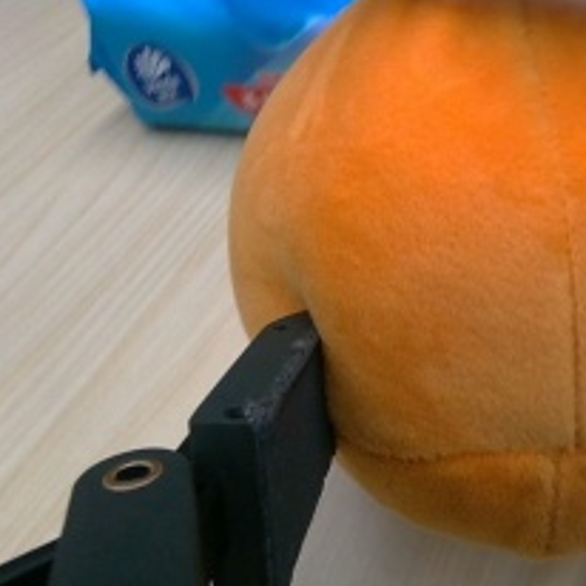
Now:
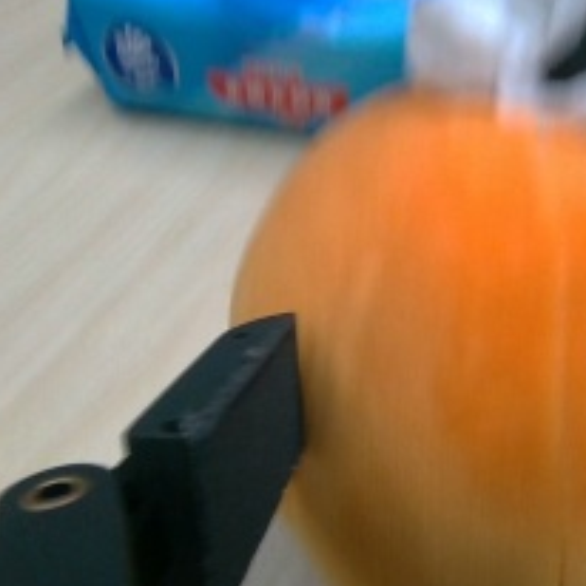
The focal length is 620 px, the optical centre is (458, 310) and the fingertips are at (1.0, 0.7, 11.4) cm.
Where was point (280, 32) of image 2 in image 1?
[286, 36]
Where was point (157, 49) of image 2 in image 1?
[177, 69]
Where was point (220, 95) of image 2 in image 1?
[238, 108]
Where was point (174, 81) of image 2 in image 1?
[194, 97]
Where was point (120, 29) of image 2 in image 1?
[141, 52]
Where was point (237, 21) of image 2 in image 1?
[245, 30]
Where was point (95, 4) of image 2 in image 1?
[115, 27]
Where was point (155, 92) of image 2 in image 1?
[175, 109]
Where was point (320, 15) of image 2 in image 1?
[323, 15]
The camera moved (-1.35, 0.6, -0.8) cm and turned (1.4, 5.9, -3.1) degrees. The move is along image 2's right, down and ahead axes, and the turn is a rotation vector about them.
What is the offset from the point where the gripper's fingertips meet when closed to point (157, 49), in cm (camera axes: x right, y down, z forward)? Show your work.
Match in image 1: (177, 69)
Lens distortion: small
With the camera's turn undone = (177, 69) rotated by (-1.4, -5.9, 3.1) degrees = (113, 57)
Disparity in x = 113 - 157 = -44 px
Pixels from centre = 113 - 458 = -345 px
Depth = (focal length · move right - pixels from centre · move ahead) / disparity = (620 · (-1.35) - (-345) · (-0.8)) / (-44) = (-837 - 276) / (-44) = -1113 / (-44) = 25.3 cm
Right of the camera = (x - centre x) · depth / focal length = (157 - 458) · 25.3 / 620 = -12.3 cm
Down from the camera = (y - centre y) · depth / focal length = (49 - 310) · 25.3 / 620 = -10.7 cm
Offset = (right, down, depth) - fingertips = (-12.3, -10.7, 25.3) - (1.0, 0.7, 11.4) = (-13.3, -11.4, 13.9) cm
Is that point where the fingertips would close? no
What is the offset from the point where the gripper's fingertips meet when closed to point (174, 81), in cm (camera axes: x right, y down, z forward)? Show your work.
Match in image 1: (194, 97)
Lens distortion: small
With the camera's turn undone = (194, 97) rotated by (-1.4, -5.9, 3.1) degrees = (130, 87)
Disparity in x = 130 - 174 = -44 px
Pixels from centre = 130 - 458 = -328 px
Depth = (focal length · move right - pixels from centre · move ahead) / disparity = (620 · (-1.35) - (-328) · (-0.8)) / (-44) = (-837 - 262.4) / (-44) = -1099.4 / (-44) = 25.0 cm
Right of the camera ≈ -11.5 cm
Down from the camera ≈ -9.4 cm
Offset = (right, down, depth) - fingertips = (-11.5, -9.4, 25.0) - (1.0, 0.7, 11.4) = (-12.5, -10.1, 13.6) cm
Is that point where the fingertips would close? no
